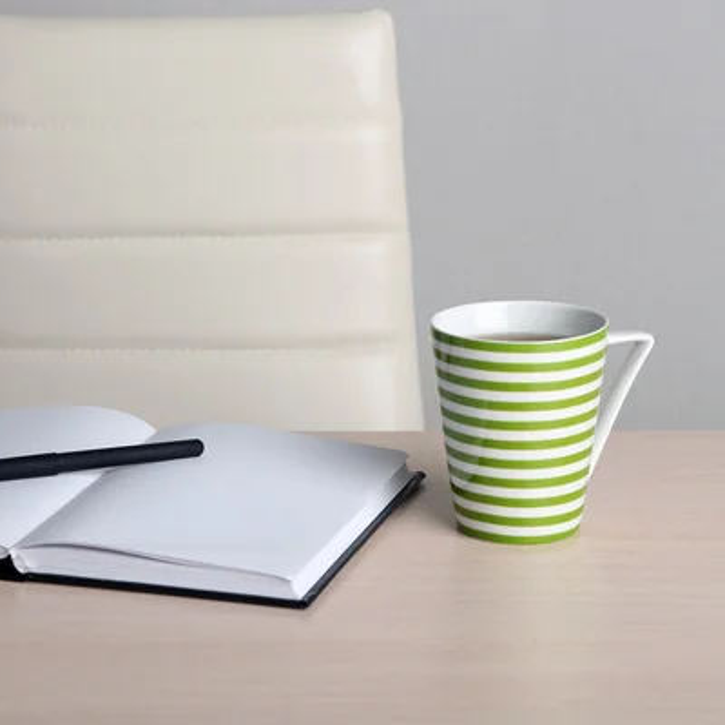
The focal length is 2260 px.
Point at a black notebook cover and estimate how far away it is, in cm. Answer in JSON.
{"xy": [71, 580], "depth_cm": 110.5}
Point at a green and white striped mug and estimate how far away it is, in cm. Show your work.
Position in the image: (526, 414)
Endpoints: (512, 542), (539, 303)
Size in the image = sqrt((539 - 512)^2 + (542 - 303)^2) = 241 px
Actual size ≈ 12.2 cm
Depth = focal length * actual size / size in the image = 2260 * 12.2 / 241 = 114.4 cm
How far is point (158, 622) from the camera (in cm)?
105.9
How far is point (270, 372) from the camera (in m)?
1.655
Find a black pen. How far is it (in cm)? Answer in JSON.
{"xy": [69, 463], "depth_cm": 120.2}
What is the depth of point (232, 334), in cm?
165.6
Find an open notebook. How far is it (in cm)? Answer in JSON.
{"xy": [115, 512], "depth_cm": 113.3}
